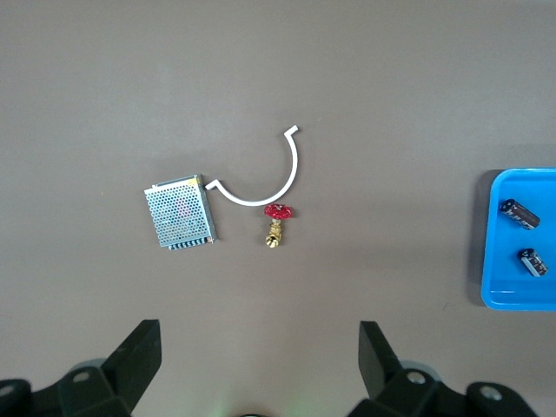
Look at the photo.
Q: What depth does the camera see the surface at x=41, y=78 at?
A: 24 in or so.
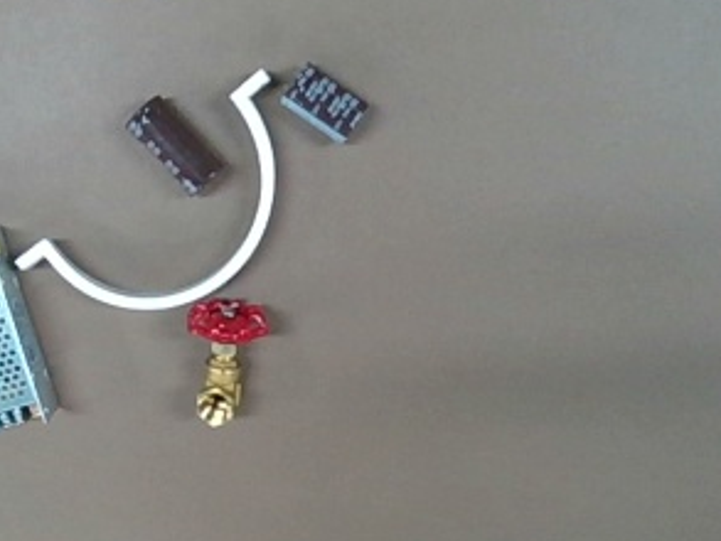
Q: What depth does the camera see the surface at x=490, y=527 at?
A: 26 in or so.
